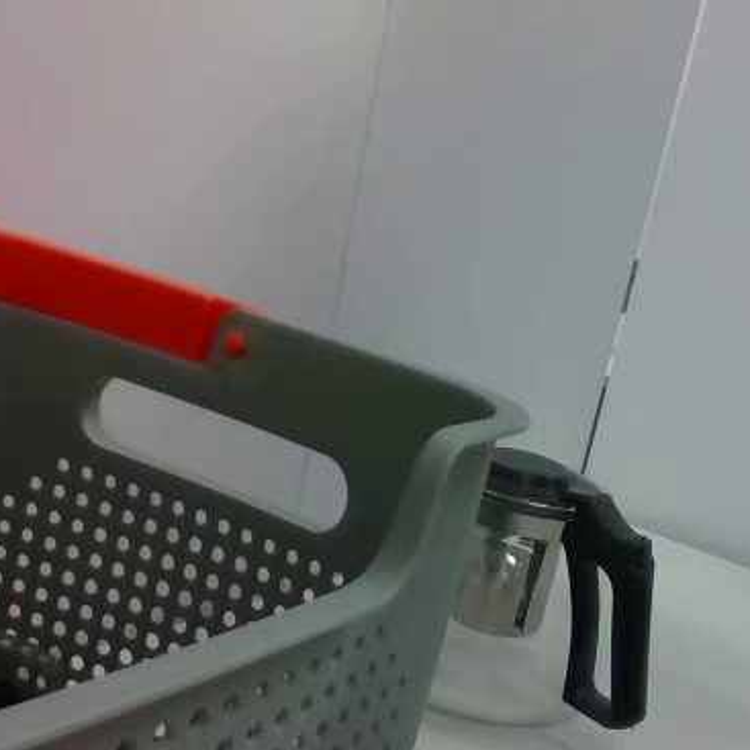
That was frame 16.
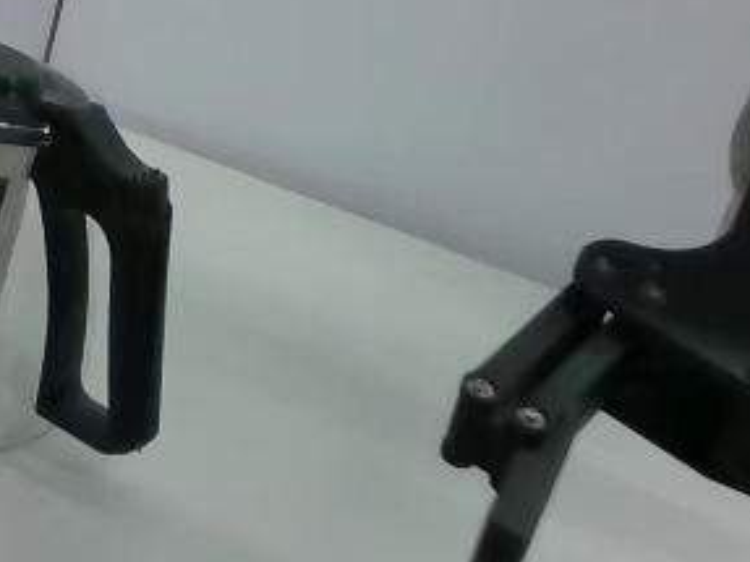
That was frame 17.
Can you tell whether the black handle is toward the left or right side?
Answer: left
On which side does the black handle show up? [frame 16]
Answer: right
